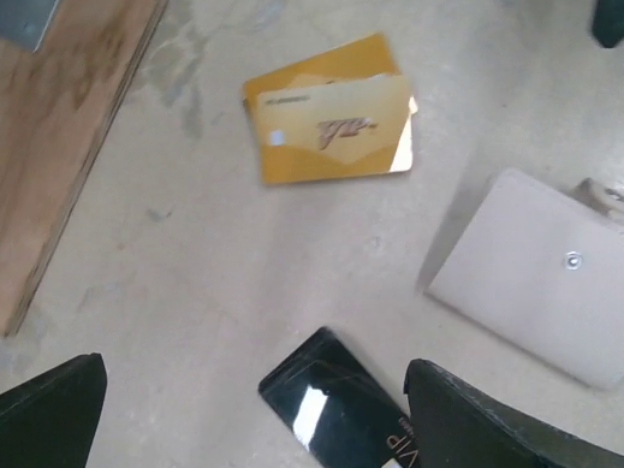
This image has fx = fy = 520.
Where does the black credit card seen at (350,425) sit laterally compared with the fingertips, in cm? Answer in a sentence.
To be in line with the black credit card seen at (350,425), the fingertips should slide 4.6 cm to the right.

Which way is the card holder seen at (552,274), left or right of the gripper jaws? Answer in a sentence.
The side of the gripper that the card holder seen at (552,274) is on is the right.

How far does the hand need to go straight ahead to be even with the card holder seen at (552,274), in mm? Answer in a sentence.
Only counting the approach direction, the card holder seen at (552,274) is forward of the fingertip plane by 93 mm.

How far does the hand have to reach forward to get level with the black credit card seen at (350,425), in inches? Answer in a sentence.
The along-axis distance from the fingertips to the black credit card seen at (350,425) works out to 2.1 in.

